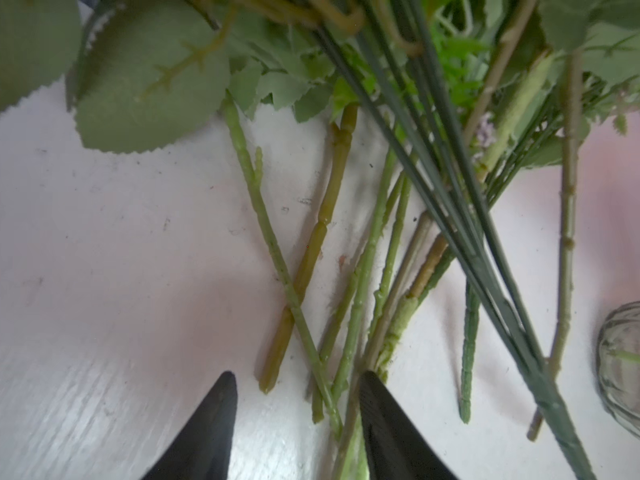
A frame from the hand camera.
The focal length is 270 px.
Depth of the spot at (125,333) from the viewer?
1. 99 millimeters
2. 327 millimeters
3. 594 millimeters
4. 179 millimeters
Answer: 1.
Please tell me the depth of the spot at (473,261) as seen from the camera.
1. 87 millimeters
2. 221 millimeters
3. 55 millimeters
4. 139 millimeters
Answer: 1.
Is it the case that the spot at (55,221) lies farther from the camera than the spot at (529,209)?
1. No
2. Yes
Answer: 1.
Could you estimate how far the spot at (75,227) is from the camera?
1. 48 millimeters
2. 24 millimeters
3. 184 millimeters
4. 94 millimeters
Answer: 4.
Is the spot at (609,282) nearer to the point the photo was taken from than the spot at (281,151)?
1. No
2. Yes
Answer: 1.
